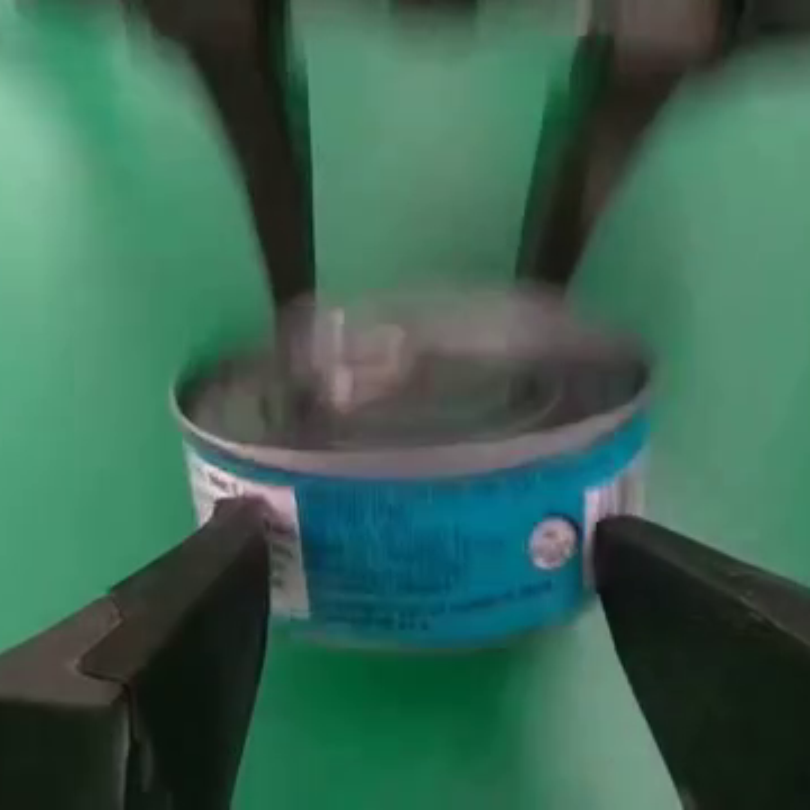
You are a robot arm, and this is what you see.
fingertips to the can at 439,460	1.5 centimeters.
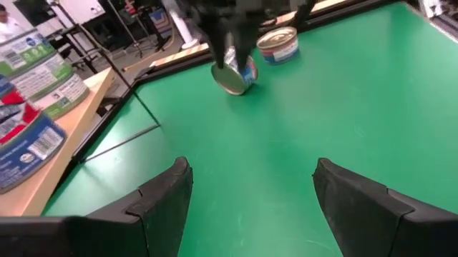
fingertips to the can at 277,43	42.0 centimeters.
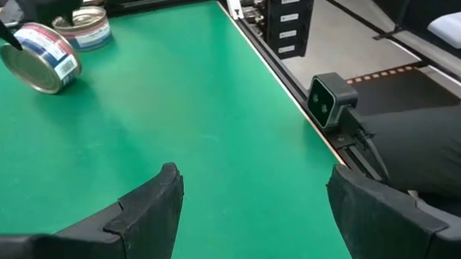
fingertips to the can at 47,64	34.8 centimeters.
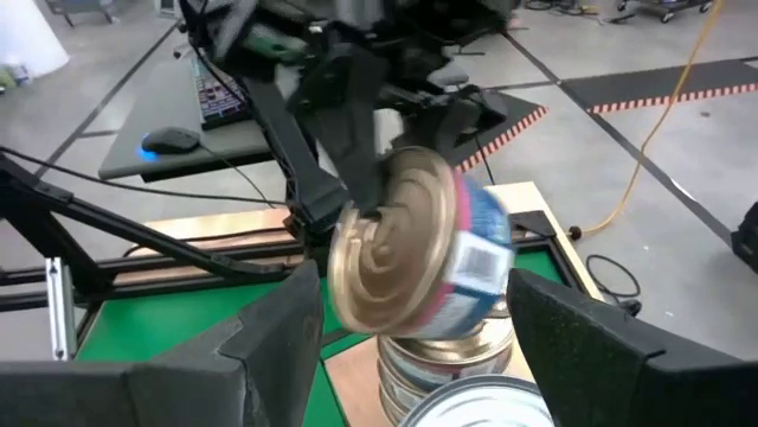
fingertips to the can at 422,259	4.8 centimeters.
